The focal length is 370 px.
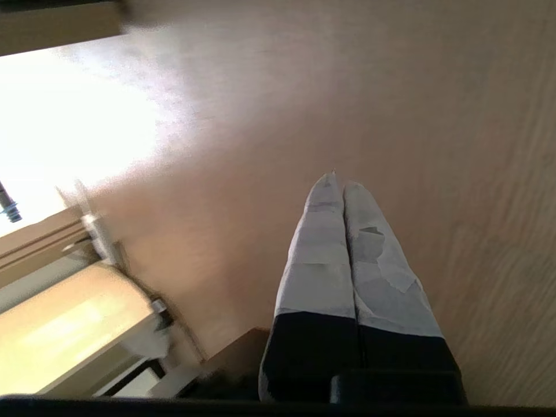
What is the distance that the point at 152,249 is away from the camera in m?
1.00

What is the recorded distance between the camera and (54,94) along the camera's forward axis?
884mm

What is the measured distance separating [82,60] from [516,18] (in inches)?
27.85

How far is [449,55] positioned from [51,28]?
495 millimetres

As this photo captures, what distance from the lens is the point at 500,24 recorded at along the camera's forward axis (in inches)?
8.75

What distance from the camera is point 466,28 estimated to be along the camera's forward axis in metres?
0.24

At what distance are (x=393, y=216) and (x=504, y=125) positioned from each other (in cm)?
13.7

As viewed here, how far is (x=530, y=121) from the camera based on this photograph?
0.774 ft

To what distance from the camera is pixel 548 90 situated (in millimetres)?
220

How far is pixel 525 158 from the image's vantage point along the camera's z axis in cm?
24.9

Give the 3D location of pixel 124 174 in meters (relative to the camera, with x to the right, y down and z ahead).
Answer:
(-0.331, -0.074, 0.834)

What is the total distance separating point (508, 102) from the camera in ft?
0.79

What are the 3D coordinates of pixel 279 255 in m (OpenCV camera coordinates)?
(0.003, 0.069, 0.554)

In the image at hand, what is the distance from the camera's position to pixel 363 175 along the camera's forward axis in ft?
1.19

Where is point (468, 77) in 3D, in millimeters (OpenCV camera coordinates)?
(133, -91, 250)
